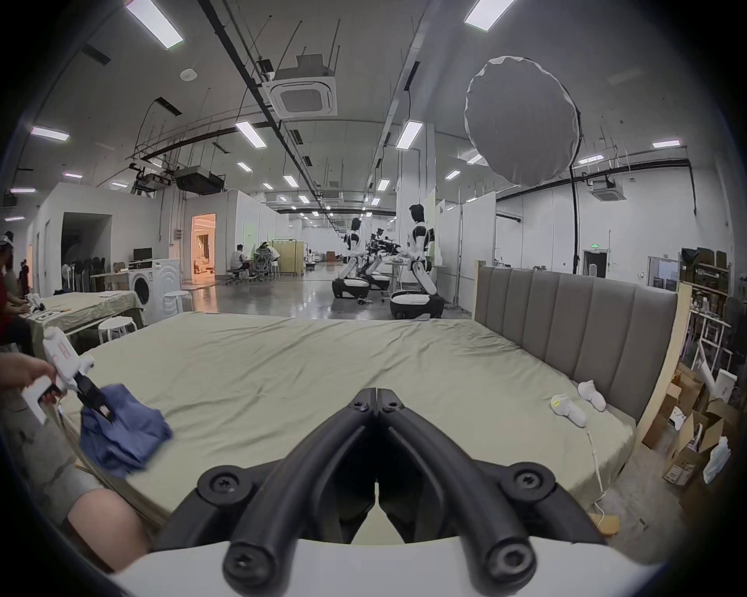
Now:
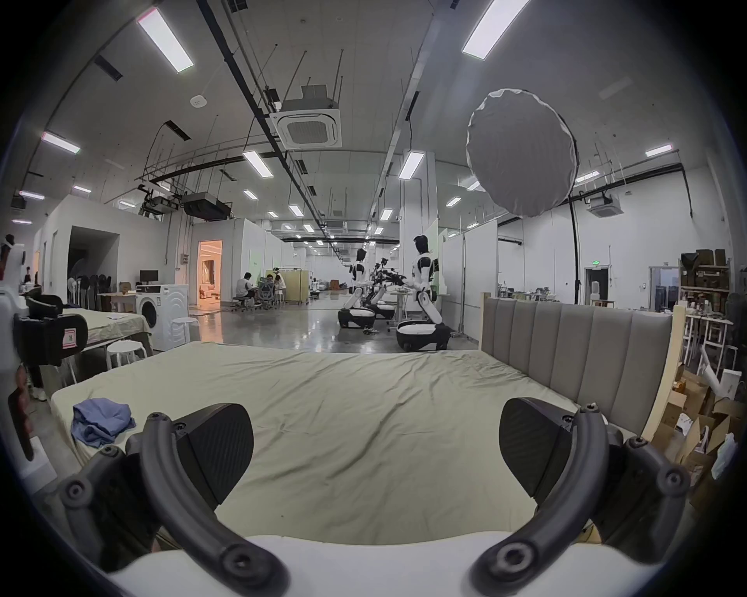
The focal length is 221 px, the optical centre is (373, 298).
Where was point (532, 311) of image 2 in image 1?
[528, 280]
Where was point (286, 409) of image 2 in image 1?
[266, 374]
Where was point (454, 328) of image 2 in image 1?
[448, 300]
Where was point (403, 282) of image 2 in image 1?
[397, 251]
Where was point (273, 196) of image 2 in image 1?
[267, 168]
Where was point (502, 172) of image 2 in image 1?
[501, 139]
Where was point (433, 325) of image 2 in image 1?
[427, 296]
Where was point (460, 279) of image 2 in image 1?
[456, 251]
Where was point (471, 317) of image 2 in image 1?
[466, 289]
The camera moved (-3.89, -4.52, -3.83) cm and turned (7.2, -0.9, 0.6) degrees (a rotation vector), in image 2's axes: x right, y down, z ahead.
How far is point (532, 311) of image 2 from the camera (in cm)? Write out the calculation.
In image 1: (528, 280)
Lens distortion: too large to triangulate
Depth ≈ 84.8 cm
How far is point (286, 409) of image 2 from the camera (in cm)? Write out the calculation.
In image 1: (266, 374)
Lens distortion: too large to triangulate
Depth ≈ 61.0 cm
